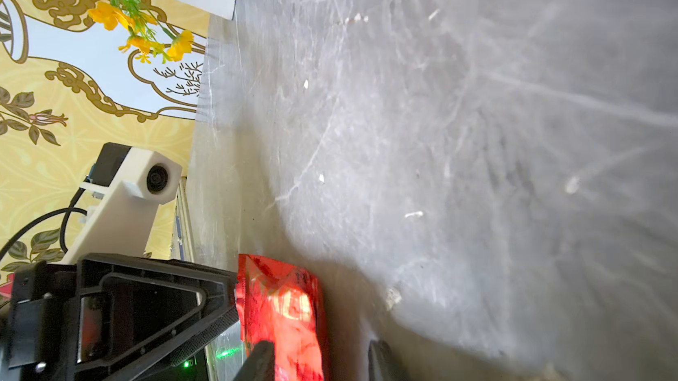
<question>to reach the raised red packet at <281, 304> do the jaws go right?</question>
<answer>No.</answer>
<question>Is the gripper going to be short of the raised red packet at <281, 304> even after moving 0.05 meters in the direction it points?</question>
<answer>No.</answer>
